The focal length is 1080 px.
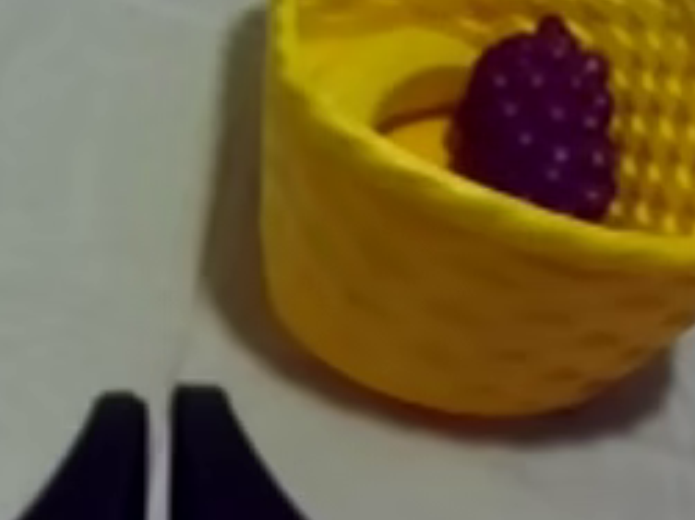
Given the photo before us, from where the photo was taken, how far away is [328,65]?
0.439 m

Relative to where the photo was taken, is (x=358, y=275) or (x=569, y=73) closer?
(x=358, y=275)

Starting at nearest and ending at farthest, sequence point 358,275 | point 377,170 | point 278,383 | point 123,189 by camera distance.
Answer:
point 377,170, point 358,275, point 278,383, point 123,189

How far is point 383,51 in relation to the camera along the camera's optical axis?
0.450 m

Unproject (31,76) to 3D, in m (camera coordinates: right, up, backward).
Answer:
(-0.120, 0.070, -0.396)

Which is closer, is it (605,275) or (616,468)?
(605,275)

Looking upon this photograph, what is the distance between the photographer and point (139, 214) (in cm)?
36.5

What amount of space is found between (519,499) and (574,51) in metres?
0.182

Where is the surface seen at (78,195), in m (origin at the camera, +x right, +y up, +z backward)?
(-0.093, 0.022, -0.364)

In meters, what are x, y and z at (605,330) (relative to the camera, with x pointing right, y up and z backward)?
(0.076, -0.021, -0.310)

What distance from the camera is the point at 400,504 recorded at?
321mm

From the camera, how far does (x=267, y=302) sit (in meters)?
0.358

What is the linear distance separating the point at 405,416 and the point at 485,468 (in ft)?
0.102

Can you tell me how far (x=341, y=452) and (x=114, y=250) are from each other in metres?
0.100

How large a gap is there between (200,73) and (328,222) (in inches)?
5.89

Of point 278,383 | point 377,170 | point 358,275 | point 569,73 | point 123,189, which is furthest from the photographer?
point 569,73

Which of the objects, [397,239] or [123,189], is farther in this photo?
[123,189]

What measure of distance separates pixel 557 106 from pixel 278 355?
14.5cm

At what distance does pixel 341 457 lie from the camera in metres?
0.327

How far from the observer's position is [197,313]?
34.6 cm

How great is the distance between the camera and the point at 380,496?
0.321 m

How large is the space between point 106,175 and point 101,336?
7.1 cm

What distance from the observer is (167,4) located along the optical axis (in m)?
0.452
